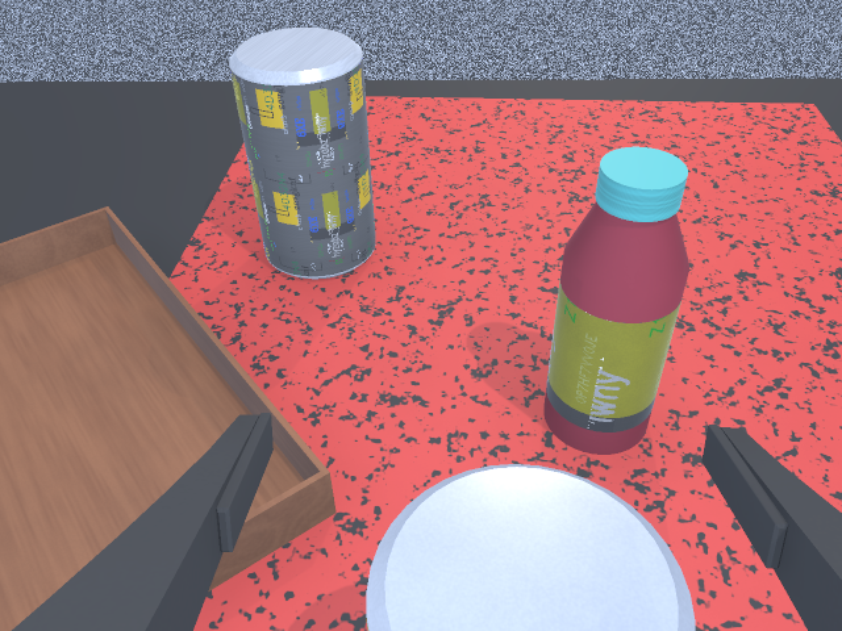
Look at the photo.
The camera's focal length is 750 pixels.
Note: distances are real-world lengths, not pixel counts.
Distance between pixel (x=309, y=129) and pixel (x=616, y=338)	18 cm
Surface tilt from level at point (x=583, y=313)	89 deg
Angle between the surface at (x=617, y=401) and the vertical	0 deg
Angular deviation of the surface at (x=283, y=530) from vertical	0 deg
